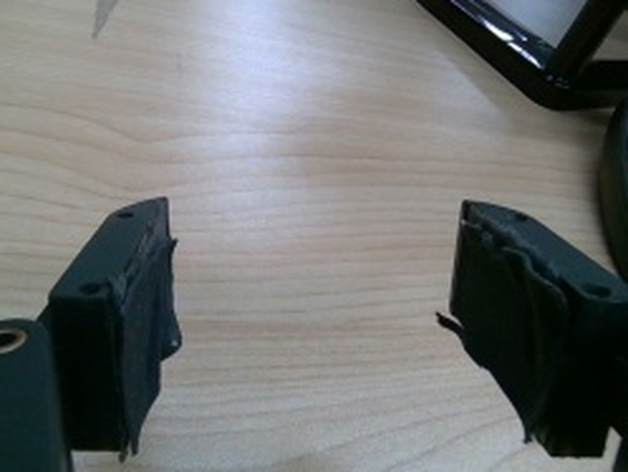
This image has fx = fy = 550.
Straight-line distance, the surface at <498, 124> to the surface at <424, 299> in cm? 12.9 centimetres.
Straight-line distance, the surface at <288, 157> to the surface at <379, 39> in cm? 13.1 centimetres.
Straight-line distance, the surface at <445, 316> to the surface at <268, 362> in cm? 5.9 centimetres.
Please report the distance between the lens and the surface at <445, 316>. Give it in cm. 16.8 centimetres.
